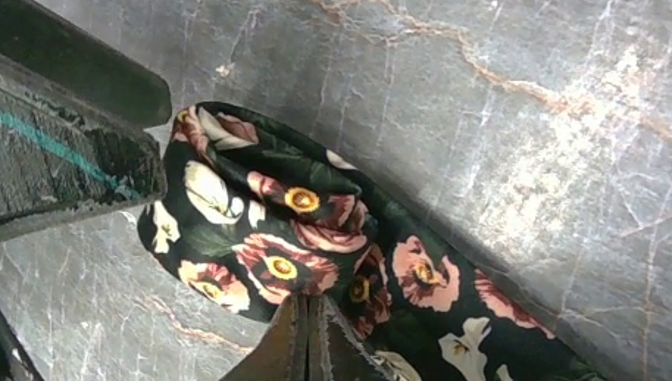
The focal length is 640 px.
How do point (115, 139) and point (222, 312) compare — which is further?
point (222, 312)

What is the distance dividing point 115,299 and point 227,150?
0.109 meters

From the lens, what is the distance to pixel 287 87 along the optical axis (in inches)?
6.65

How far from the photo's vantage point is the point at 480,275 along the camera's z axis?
130 millimetres

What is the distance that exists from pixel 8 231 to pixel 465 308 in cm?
9.1

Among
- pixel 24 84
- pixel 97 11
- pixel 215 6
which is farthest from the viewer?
pixel 97 11

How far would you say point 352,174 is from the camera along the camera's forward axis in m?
0.151

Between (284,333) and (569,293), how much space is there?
58 millimetres

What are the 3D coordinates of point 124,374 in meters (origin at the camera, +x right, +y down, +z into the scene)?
(-0.076, 0.066, 0.220)

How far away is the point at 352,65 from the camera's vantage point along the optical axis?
156mm

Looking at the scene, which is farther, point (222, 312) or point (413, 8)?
point (222, 312)

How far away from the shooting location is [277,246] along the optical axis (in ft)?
0.439

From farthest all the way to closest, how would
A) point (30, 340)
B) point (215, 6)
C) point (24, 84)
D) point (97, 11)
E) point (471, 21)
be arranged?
point (30, 340)
point (97, 11)
point (215, 6)
point (471, 21)
point (24, 84)

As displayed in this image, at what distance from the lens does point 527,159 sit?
13.1 cm

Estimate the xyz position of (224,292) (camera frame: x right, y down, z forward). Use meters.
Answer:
(-0.026, 0.024, 0.145)

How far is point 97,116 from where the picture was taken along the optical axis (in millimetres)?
118

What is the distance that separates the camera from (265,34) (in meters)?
0.173

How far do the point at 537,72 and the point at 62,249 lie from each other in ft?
0.617

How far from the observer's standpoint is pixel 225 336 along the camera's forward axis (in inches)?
7.39

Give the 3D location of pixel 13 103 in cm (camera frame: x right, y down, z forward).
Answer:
(-5.7, -1.5, 11.2)

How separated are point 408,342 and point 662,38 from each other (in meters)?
0.076

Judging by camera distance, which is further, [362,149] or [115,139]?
[362,149]
